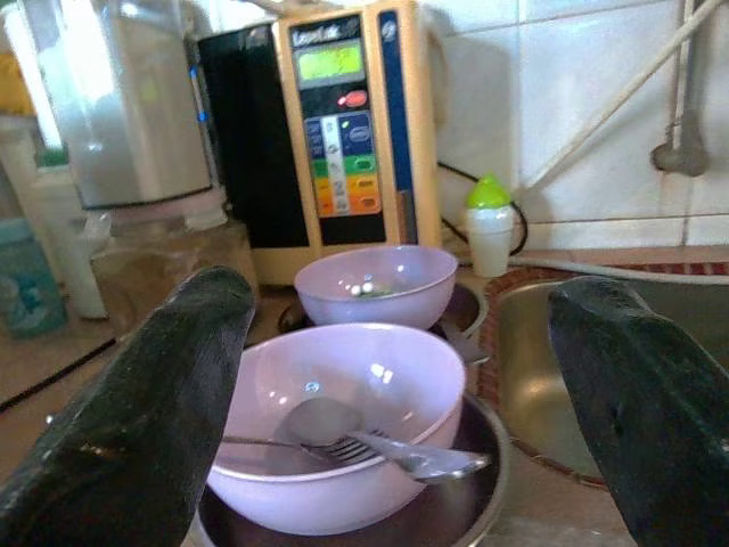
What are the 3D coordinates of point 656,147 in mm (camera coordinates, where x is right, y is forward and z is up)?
(339, 529, 146)

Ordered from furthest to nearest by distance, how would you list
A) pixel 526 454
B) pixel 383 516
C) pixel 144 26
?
pixel 144 26 → pixel 526 454 → pixel 383 516

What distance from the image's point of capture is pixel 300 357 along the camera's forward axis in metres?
0.30

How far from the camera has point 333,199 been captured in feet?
1.57

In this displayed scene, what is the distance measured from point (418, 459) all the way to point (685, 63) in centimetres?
53.5

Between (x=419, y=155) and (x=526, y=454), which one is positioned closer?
(x=526, y=454)

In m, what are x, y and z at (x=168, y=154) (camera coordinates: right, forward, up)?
(-0.169, 0.386, 0.100)

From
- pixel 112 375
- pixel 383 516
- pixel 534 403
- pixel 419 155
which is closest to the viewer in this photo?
pixel 112 375

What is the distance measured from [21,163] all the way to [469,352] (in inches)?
21.76

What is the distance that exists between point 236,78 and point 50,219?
268 millimetres

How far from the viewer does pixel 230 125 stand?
1.579 ft

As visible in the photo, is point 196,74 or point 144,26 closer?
point 144,26

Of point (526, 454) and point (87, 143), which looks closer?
point (526, 454)

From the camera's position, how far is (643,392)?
0.214 ft

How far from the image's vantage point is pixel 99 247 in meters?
0.40

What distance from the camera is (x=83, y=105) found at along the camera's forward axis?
0.36 m

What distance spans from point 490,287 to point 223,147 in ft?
1.08

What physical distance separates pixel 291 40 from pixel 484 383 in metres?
0.36

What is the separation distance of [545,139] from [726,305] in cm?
27.0

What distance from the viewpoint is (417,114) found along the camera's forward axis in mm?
436

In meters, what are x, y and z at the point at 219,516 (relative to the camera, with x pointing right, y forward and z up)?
(-0.068, 0.210, -0.113)

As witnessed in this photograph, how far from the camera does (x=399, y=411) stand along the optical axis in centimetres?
26.4

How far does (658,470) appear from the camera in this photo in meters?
0.06
